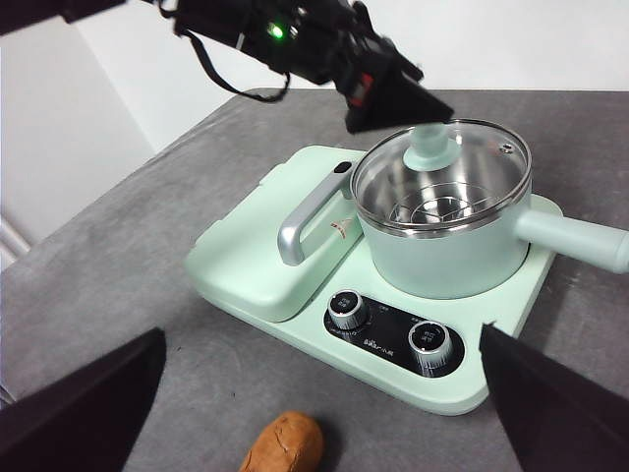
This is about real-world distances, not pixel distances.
distance from the spot at x=132, y=103 to the spot at x=84, y=190 is roughly 30.7 cm
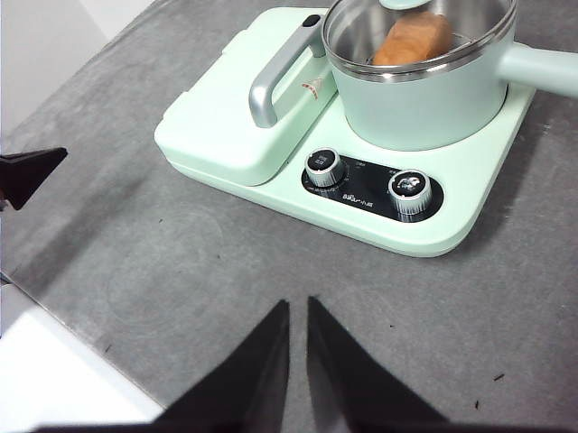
distance from the spot at x=224, y=83 to the spot at x=11, y=387 is roughly 40.1 cm
